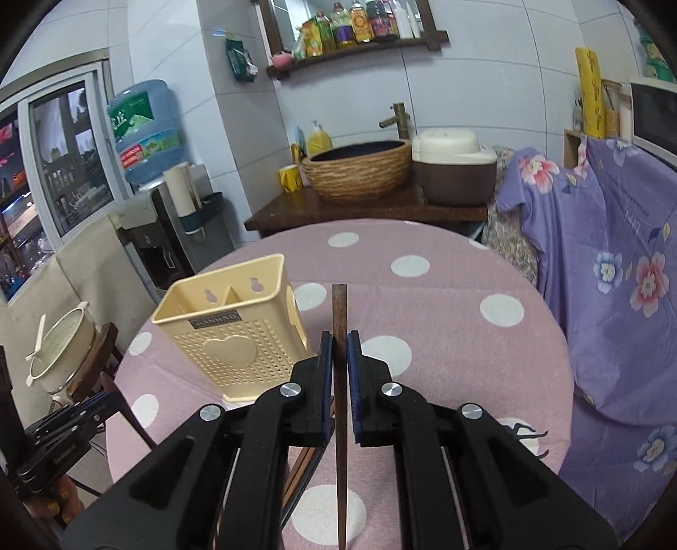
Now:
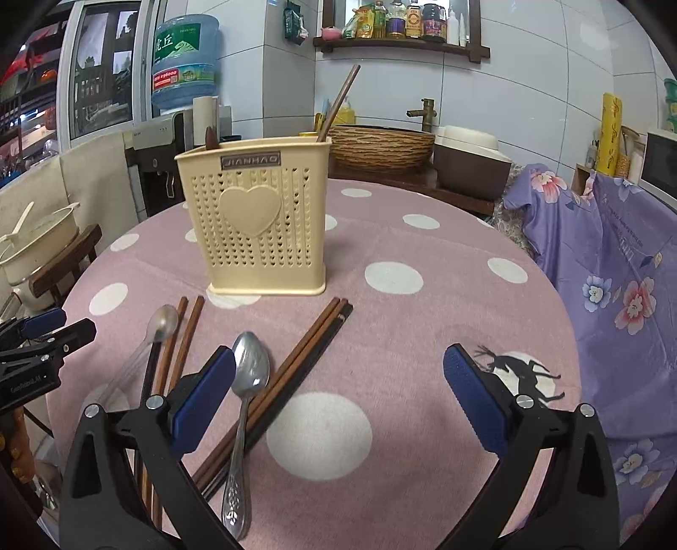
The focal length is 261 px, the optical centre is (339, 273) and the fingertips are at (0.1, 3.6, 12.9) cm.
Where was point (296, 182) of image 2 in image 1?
[261, 329]
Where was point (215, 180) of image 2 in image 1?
[193, 336]
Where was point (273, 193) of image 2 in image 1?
[245, 339]
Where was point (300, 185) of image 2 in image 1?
[265, 330]
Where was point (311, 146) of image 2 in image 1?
[262, 301]
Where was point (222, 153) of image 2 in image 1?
[190, 317]
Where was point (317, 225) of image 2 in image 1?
[292, 350]
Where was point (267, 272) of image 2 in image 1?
[266, 385]
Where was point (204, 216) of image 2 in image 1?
[197, 358]
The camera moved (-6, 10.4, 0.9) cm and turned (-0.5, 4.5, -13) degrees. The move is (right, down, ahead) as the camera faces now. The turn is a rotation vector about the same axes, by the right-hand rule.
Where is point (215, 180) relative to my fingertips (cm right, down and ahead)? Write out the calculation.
Match in image 1: (193, 336)
Lens distortion: too large to triangulate
Depth by eye ≈ 19.7 cm
Right of the camera ≈ -10.7 cm
Down from the camera ≈ -8.0 cm
From the fingertips = (right, down, depth) - fingertips = (-10.7, -8.0, 19.7) - (0.1, 3.6, 12.9) = (-10.8, -11.6, 6.8) cm
Between the fingers? no
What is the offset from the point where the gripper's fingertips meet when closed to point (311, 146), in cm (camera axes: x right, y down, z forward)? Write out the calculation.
Match in image 1: (262, 301)
Lens distortion: too large to triangulate
Depth by eye ≈ 18.6 cm
Right of the camera ≈ -2.2 cm
Down from the camera ≈ -9.9 cm
From the fingertips = (right, down, depth) - fingertips = (-2.2, -9.9, 18.6) - (0.1, 3.6, 12.9) = (-2.3, -13.5, 5.7) cm
Between the fingers? no
